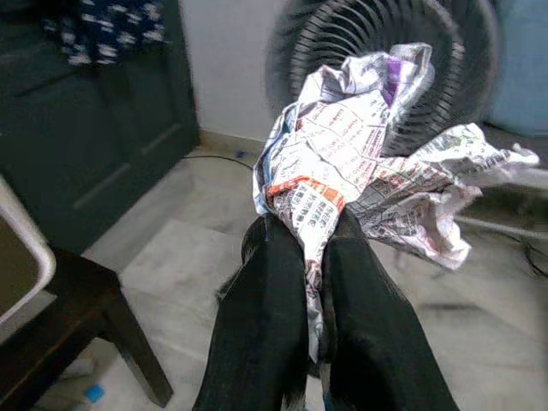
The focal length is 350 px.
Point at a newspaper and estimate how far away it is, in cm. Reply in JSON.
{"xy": [326, 160], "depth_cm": 9.0}
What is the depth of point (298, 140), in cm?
9.5
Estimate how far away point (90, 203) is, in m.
1.04
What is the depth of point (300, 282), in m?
0.06
